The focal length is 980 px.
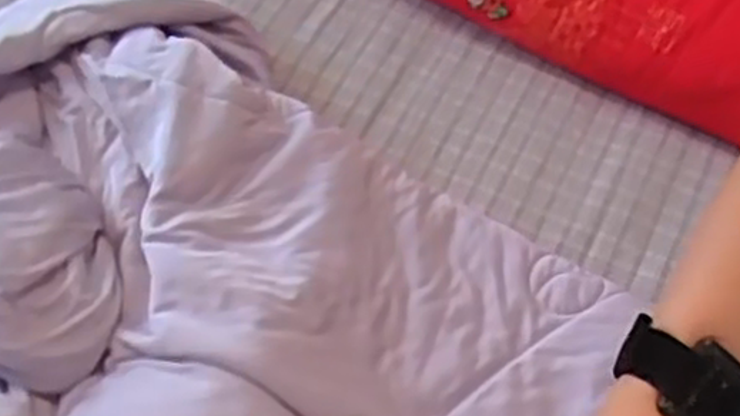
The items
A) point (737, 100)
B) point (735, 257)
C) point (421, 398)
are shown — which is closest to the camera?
point (735, 257)

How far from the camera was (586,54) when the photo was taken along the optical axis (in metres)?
0.98

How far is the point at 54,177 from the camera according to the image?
92.2 cm

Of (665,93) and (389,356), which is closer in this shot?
(389,356)

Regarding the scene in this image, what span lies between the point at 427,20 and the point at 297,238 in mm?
343

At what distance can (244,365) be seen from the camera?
809 mm

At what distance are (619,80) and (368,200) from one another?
0.30 m

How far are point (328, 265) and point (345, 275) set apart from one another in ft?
0.06

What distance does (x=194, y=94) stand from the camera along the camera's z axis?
0.93 meters

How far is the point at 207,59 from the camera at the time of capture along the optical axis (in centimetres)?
97.2

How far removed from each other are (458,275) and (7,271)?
1.225 ft

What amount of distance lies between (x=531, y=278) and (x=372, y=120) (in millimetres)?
256

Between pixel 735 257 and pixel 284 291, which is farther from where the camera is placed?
pixel 284 291

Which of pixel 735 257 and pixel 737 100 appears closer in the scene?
pixel 735 257

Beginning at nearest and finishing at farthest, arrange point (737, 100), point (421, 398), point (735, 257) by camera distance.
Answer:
1. point (735, 257)
2. point (421, 398)
3. point (737, 100)

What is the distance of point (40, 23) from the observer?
3.278 feet

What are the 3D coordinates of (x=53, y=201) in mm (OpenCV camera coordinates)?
(-268, -7, 903)

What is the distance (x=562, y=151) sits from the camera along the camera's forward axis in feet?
3.25

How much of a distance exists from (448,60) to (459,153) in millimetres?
125

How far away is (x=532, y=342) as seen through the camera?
0.85m

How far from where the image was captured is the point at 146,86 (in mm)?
944

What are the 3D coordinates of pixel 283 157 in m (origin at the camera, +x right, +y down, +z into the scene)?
(-0.077, -0.047, 0.924)

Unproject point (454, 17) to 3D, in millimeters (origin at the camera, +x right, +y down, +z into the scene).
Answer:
(95, -213, 1085)
